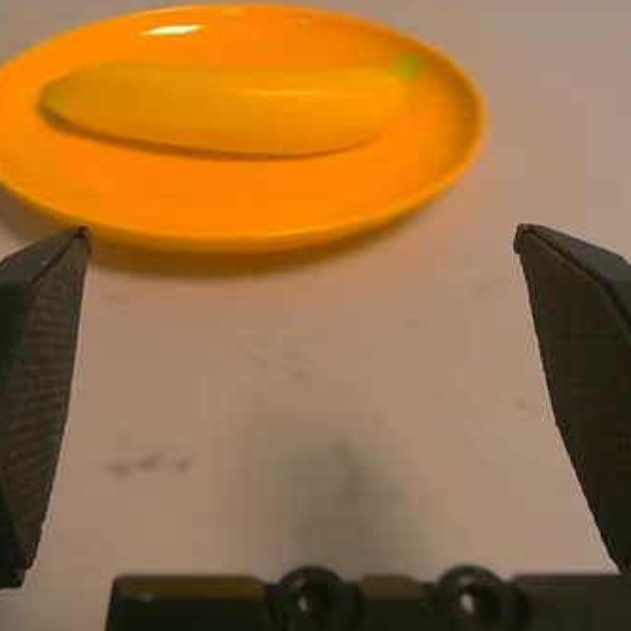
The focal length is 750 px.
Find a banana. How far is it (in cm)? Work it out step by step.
Location: (186, 105)
Endpoints: (48, 111), (402, 104)
Size in pixels = √((402 - 48)² + (111 - 104)²) = 354 px
Real size ≈ 13.7 cm
Distance = focal length · real size / size in pixels = 750 · 13.7 / 354 = 29.0 cm
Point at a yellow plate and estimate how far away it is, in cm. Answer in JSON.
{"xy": [152, 198], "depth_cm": 25.6}
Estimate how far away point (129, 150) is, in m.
0.279
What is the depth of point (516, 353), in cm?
20.9
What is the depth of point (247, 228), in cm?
24.2
